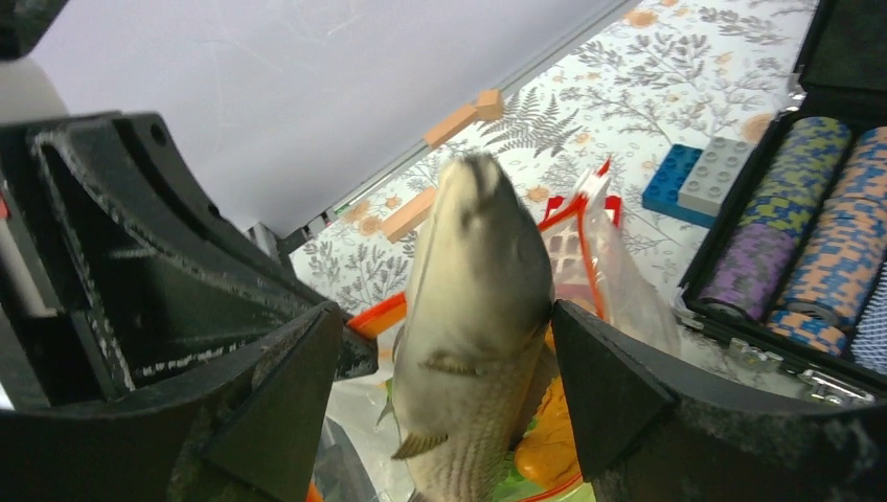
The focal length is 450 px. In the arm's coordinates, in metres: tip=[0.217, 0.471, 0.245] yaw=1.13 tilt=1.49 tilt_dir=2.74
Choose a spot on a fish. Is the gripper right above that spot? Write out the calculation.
Fish: pixel (478, 293)
Spot straight below the gripper: (445, 311)
Offset right in the image ≈ 0.018 m
Offset up in the image ≈ -0.008 m (as if seen from straight overhead; perspective puts the point's pixel above the landing spot)
Image right, in the arm's axes = (cos(yaw), sin(yaw)) = (cos(1.13), sin(1.13)) = (0.427, 0.904)
Image up, in the arm's axes = (-sin(yaw), cos(yaw)) = (-0.904, 0.427)
Move = offset right × image right + offset up × image up = 0.018 × (0.427, 0.904) + (-0.008) × (-0.904, 0.427) = (0.015, 0.013) m
New position = tip + move = (0.217, 0.471) + (0.015, 0.013) = (0.232, 0.484) m
Length of the move = √(0.015² + 0.013²) = 0.01985 m
Lined up (within 0.02 m)? 0.01985 < 0.02, so yes
